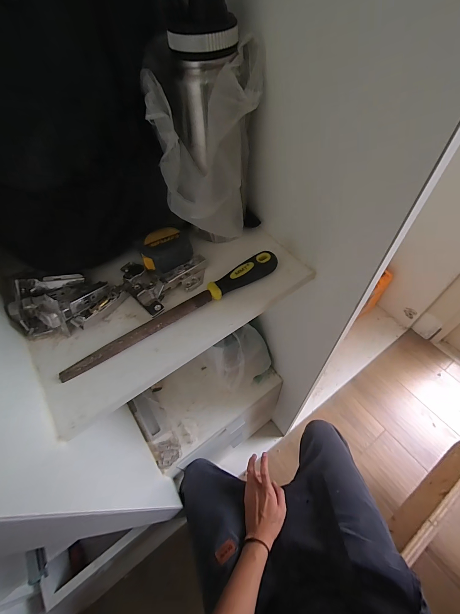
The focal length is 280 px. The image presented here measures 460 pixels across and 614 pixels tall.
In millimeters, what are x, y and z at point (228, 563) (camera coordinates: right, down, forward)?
(-4, 463, 519)

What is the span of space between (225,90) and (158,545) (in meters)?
1.201

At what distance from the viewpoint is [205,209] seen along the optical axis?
0.323m

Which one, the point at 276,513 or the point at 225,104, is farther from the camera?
the point at 276,513

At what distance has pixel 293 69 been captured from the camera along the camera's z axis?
31.6cm

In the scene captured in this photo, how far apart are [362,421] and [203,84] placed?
1.248 meters

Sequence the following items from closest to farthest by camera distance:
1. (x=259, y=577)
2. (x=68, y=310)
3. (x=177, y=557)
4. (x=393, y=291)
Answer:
(x=68, y=310), (x=259, y=577), (x=177, y=557), (x=393, y=291)

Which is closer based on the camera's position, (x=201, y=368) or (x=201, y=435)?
(x=201, y=435)

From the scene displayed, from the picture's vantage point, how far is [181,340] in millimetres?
342

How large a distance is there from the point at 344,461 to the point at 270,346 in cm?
30.0

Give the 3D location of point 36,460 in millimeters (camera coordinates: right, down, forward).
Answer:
(-316, 248, 458)

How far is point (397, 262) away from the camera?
115.5 cm

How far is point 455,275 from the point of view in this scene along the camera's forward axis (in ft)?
3.437

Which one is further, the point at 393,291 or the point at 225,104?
the point at 393,291

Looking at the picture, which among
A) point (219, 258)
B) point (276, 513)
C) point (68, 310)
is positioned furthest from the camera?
point (276, 513)

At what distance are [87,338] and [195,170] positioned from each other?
254 millimetres

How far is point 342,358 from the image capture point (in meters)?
1.270

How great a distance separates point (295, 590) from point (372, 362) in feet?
3.219

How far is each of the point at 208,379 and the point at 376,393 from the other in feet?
2.724

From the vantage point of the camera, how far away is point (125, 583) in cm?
88.1

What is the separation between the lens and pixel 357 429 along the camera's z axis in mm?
1134

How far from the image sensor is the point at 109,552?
0.668 metres

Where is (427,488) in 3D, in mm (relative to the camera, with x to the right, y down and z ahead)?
(509, 467, 742)
